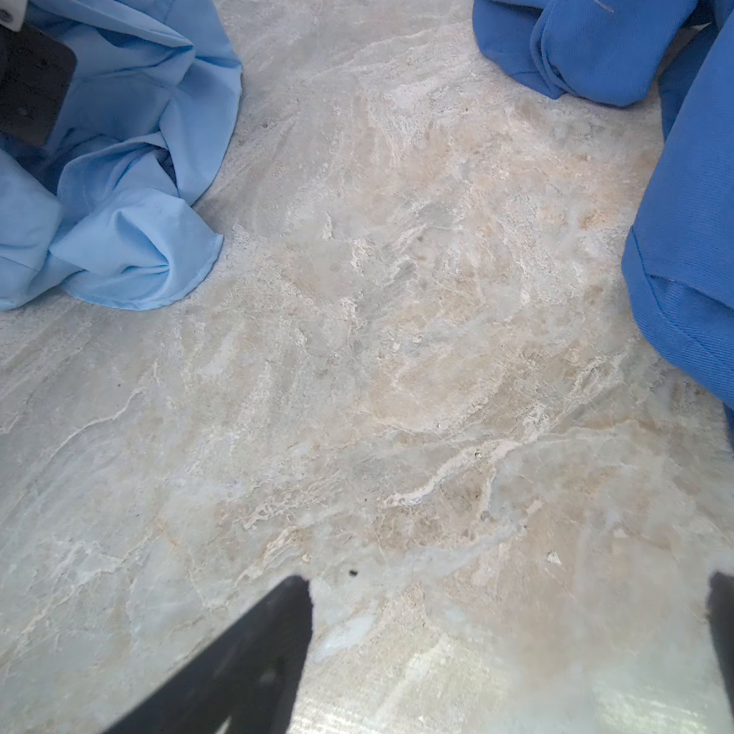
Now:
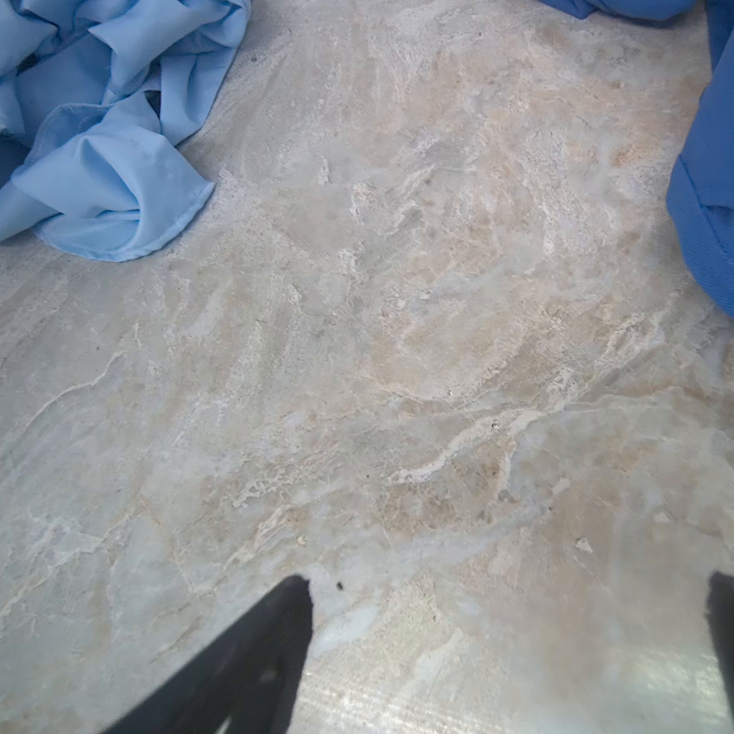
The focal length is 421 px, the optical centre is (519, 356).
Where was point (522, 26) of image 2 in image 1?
[503, 103]
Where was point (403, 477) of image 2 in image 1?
[396, 500]
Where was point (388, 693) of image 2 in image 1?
[383, 692]
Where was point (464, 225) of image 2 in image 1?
[452, 277]
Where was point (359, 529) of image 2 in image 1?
[357, 547]
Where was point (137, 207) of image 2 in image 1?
[165, 265]
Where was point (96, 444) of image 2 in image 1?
[117, 473]
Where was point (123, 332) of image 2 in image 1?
[142, 371]
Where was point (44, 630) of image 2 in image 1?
[67, 644]
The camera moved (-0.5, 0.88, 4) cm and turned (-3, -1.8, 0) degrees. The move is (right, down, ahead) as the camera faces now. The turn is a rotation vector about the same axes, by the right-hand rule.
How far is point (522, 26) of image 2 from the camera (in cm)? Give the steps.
In image 1: (503, 103)
Lens distortion: small, but non-square pixels can throw off triangulation
Depth by eye ≈ 33.7 cm
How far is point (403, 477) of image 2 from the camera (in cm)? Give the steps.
In image 1: (396, 500)
Lens distortion: small, but non-square pixels can throw off triangulation
Depth by eye ≈ 23.6 cm
